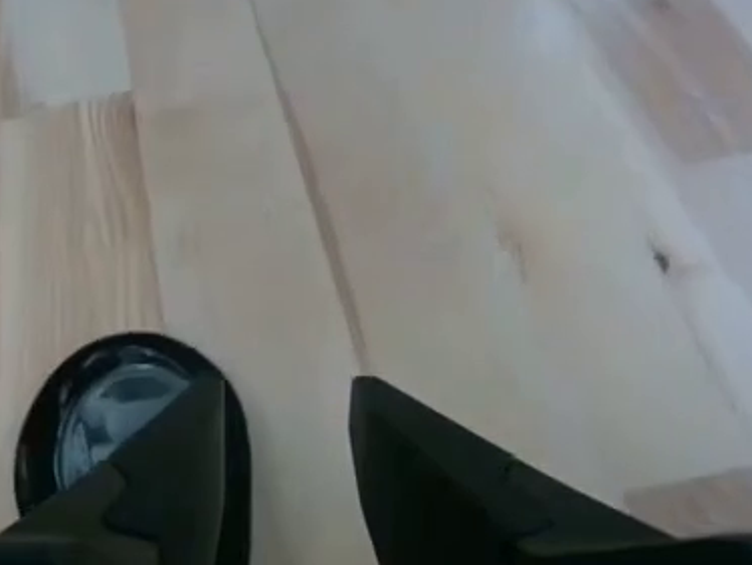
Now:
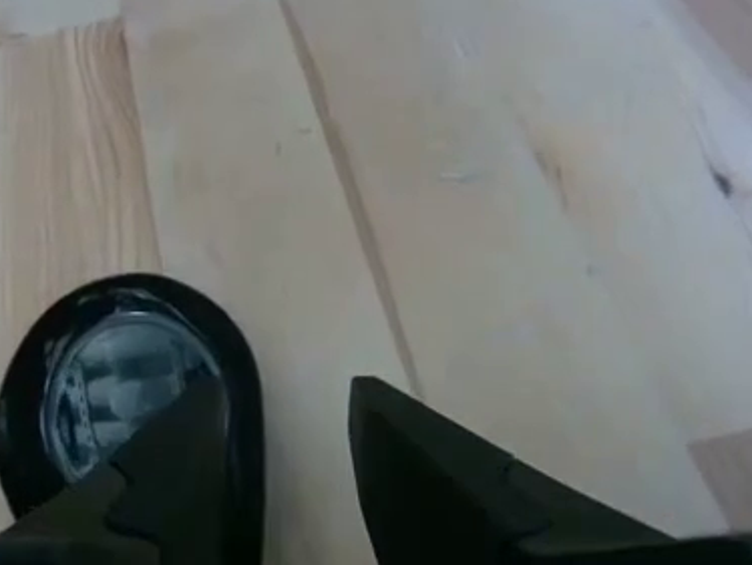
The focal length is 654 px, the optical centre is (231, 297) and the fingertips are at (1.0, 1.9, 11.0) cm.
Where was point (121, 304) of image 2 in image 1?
[127, 358]
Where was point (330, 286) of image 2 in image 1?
[311, 344]
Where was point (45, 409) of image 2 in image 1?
[58, 452]
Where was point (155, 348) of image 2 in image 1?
[156, 397]
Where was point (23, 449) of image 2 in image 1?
[39, 487]
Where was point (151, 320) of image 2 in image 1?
[153, 372]
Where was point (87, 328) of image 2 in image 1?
[95, 379]
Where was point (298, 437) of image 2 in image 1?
[280, 477]
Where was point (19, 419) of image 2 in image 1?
[36, 461]
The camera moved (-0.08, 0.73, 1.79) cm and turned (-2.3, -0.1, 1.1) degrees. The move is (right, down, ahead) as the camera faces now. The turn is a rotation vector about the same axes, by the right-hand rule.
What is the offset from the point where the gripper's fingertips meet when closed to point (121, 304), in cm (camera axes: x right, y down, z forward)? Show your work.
Same point in image 1: (127, 358)
Lens distortion: small
Corrected for the turn = (127, 358) rotated by (2.3, 0.1, -1.1) degrees = (129, 334)
Parallax in y = 334 − 304 = 30 px
Pixels from centre = 334 − 297 = 37 px
Depth = (focal length × move down − pixels from centre × move ahead) ÷ parallax = (654 × 0.73 − 37 × 1.79) ÷ 30 = (477.42 − 66.23) ÷ 30 = 411.19 ÷ 30 = 13.7 cm
Right of the camera = (x − centre x) × depth ÷ focal length = (121 − 231) × 13.7 ÷ 654 = -2.3 cm
Down from the camera = (y − centre y) × depth ÷ focal length = (304 − 297) × 13.7 ÷ 654 = 0.1 cm
From the fingertips = (right, down, depth) − fingertips = (-2.3, 0.1, 13.7) − (1.0, 1.9, 11.0) = (-3.3, -1.8, 2.7) cm
Between the fingers? no
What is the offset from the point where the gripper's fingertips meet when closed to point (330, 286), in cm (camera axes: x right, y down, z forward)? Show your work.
Same point in image 1: (311, 344)
Lens distortion: small
Corrected for the turn = (311, 344) rotated by (2.3, 0.1, -1.1) degrees = (313, 316)
Parallax in y = 316 − 286 = 30 px
Pixels from centre = 316 − 297 = 19 px
Depth = (focal length × move down − pixels from centre × move ahead) ÷ parallax = (654 × 0.73 − 19 × 1.79) ÷ 30 = (477.42 − 34.01) ÷ 30 = 443.41 ÷ 30 = 14.8 cm
Right of the camera = (x − centre x) × depth ÷ focal length = (330 − 231) × 14.8 ÷ 654 = 2.2 cm
Down from the camera = (y − centre y) × depth ÷ focal length = (286 − 297) × 14.8 ÷ 654 = -0.2 cm
From the fingertips = (right, down, depth) − fingertips = (2.2, -0.2, 14.8) − (1.0, 1.9, 11.0) = (1.2, -2.1, 3.8) cm
Between the fingers? no
